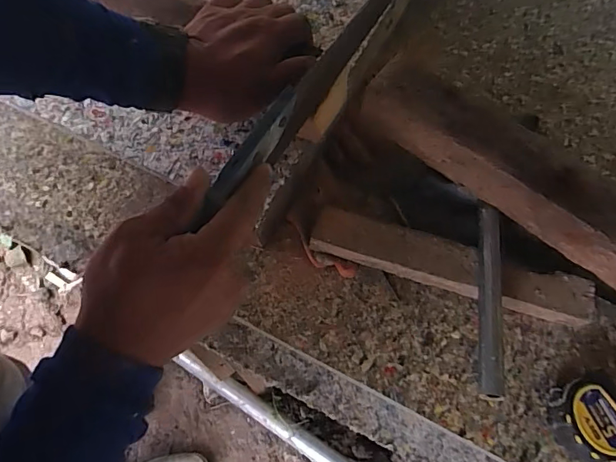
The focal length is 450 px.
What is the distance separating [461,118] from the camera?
0.440 meters

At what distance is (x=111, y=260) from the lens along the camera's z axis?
0.264 metres

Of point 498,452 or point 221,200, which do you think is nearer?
point 221,200

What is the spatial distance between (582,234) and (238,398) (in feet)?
2.947

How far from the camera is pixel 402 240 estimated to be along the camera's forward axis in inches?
17.77

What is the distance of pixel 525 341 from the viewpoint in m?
0.445

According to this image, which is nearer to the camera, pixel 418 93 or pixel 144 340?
pixel 144 340

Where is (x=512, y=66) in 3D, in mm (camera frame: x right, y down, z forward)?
(271, -218, 594)

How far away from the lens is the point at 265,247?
0.482 metres

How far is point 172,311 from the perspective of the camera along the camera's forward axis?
0.869 ft

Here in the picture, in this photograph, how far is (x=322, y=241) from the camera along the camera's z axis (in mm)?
448

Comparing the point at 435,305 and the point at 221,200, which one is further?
the point at 435,305

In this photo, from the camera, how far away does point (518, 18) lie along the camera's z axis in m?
0.630

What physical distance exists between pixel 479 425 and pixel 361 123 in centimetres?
35.0

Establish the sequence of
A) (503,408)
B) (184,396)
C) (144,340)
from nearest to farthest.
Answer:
(144,340), (503,408), (184,396)

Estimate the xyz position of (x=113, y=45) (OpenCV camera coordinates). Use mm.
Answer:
(-137, -130, 315)

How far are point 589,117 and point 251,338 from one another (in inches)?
19.17

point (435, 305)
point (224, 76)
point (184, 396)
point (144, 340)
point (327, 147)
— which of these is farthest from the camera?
point (184, 396)

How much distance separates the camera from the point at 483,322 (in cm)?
40.0

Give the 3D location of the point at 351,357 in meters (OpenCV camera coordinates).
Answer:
(0.043, 0.122, 0.436)

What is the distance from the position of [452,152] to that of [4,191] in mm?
492

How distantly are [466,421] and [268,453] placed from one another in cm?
83.3

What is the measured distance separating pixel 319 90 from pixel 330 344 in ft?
0.781
